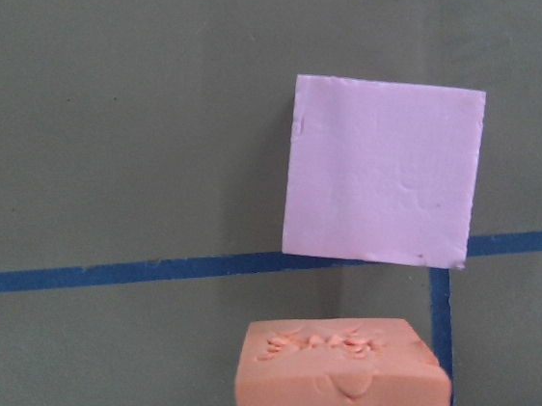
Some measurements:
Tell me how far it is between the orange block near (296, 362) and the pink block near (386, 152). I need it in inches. 2.7 in
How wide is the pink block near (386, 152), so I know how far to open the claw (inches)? 2.4 in
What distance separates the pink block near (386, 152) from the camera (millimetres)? 146 mm
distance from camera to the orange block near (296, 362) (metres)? 0.128 m
